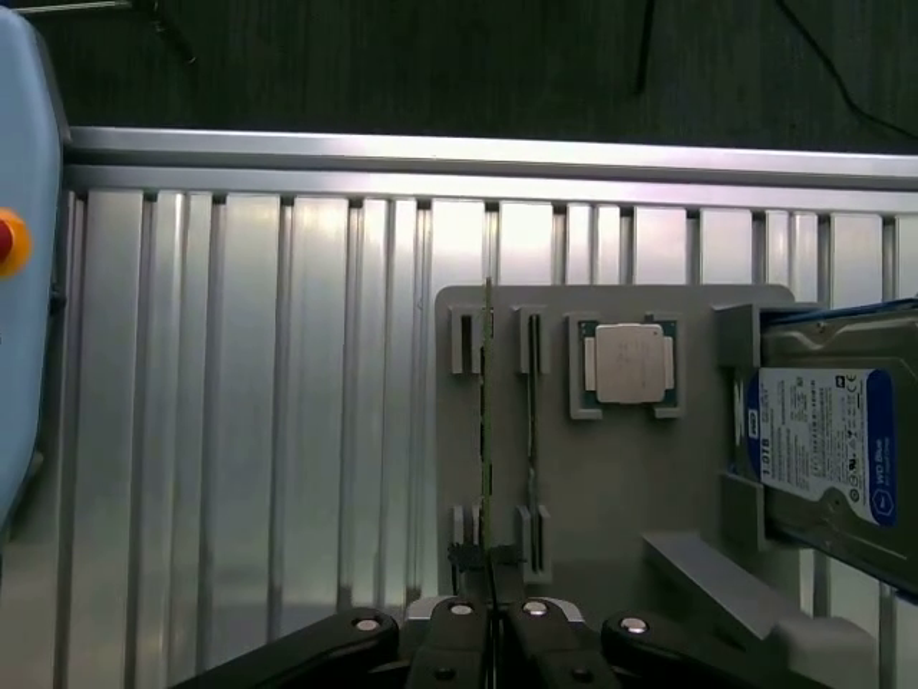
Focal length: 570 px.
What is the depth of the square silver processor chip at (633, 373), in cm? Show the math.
Physical span ≈ 4.4 cm
Endpoints: (633, 323), (633, 404)
Span in the image = 404 − 323 = 81 px
Distance = focal length × physical span / span in the image = 570 × 4.4 / 81 = 31.0 cm
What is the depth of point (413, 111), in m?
1.18
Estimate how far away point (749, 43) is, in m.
1.23
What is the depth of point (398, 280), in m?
0.33
